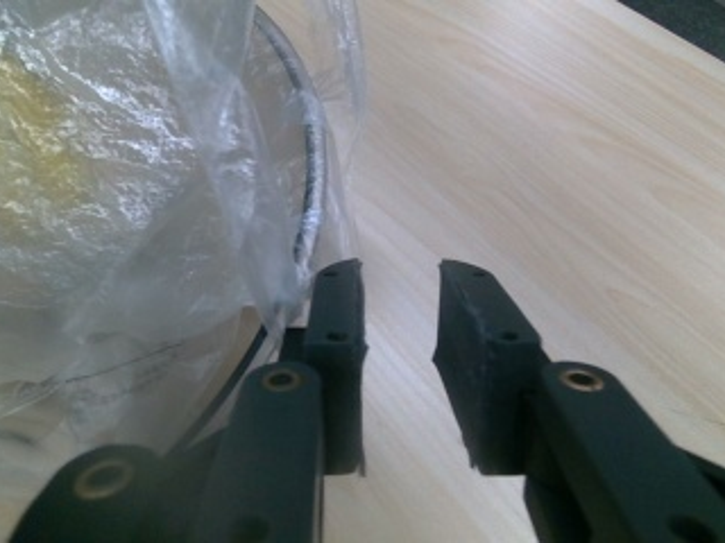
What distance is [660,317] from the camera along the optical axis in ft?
0.808

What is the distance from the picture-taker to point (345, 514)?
216 mm

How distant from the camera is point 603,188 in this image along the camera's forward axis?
278mm

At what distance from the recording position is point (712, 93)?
30.2 centimetres

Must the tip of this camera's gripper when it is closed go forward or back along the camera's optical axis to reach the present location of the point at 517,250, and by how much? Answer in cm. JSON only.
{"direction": "forward", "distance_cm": 15.2}

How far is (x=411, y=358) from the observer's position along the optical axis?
244 millimetres

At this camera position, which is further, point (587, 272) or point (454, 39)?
point (454, 39)

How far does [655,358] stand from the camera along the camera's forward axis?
23.8cm

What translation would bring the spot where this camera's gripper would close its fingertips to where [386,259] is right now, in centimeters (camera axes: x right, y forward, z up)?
(0.5, 15.3, 1.3)

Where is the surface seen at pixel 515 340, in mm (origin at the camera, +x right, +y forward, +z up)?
(24, 78, -11)

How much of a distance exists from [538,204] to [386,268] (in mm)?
93

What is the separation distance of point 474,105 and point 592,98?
0.073 metres

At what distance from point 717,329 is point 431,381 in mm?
143

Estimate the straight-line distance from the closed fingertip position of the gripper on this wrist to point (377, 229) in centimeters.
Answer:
16.3

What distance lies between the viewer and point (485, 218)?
273 millimetres

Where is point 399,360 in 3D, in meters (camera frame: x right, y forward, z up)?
(0.018, 0.243, -0.044)

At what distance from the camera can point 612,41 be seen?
1.061 feet

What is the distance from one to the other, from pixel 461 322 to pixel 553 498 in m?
0.032

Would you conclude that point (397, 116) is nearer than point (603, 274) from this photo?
No

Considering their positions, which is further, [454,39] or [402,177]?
[454,39]

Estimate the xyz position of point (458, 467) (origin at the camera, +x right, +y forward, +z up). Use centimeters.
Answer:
(4.3, 22.2, -8.8)

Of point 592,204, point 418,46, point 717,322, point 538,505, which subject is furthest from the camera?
point 418,46

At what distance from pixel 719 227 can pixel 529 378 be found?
0.253 metres

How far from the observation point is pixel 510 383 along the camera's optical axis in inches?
3.07

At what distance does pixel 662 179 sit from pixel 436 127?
13.2 cm

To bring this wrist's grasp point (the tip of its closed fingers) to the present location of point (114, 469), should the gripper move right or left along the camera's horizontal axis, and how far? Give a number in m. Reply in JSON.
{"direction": "left", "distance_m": 0.037}

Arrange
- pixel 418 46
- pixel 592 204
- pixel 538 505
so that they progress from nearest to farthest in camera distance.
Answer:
1. pixel 538 505
2. pixel 592 204
3. pixel 418 46
